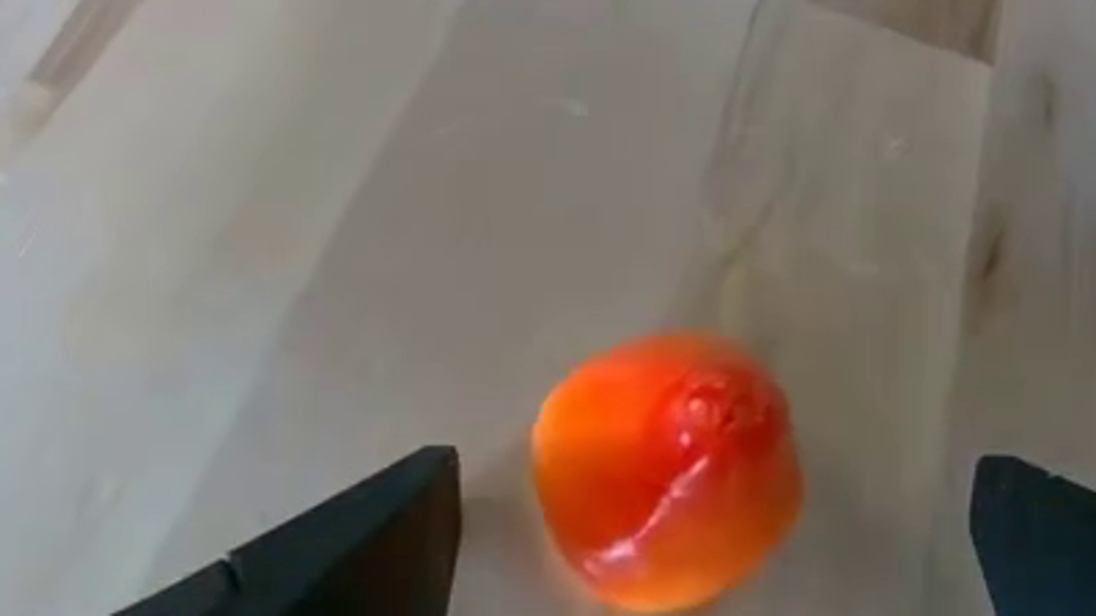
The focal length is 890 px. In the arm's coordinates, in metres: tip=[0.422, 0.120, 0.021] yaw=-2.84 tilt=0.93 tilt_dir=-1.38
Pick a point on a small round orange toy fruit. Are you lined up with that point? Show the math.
Small round orange toy fruit: at (666, 452)
Going straight down, the gripper lands at: (719, 509)
Offset right in the picture ≈ -0.009 m
Offset up in the picture ≈ 0.000 m
Picture right, in the arm's axes = (cos(yaw), sin(yaw)) = (cos(-2.84), sin(-2.84)) = (-0.955, -0.297)
Picture up, in the arm's axes = (-sin(yaw), cos(yaw)) = (0.297, -0.955)
Move = offset right · picture right + offset up · picture up = -0.009 · (-0.955, -0.297) + 0.000 · (0.297, -0.955) = (0.009, 0.003) m
Target = tip + move = (0.422, 0.120) + (0.009, 0.003) = (0.431, 0.123) m
Length of the move = √(0.009² + 0.003²) = 0.009 m
Lined up (within 0.02 m)? 0.009 < 0.02, so yes
